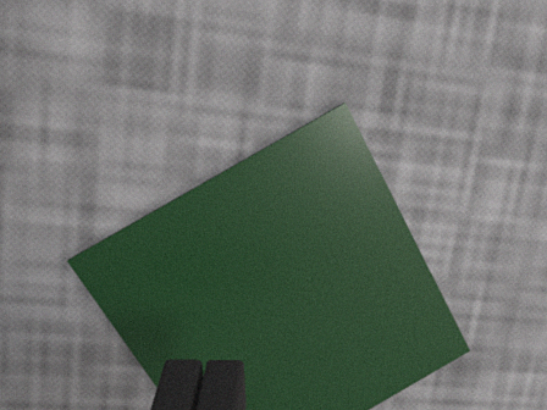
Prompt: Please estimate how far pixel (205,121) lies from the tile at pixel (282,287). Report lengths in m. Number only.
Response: 0.060

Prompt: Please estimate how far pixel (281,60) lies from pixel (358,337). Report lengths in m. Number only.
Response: 0.097

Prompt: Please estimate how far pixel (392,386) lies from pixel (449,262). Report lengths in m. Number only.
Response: 0.049

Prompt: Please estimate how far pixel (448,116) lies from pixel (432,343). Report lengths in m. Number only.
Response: 0.080

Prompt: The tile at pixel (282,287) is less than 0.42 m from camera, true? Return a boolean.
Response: true

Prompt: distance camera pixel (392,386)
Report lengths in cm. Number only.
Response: 20.0

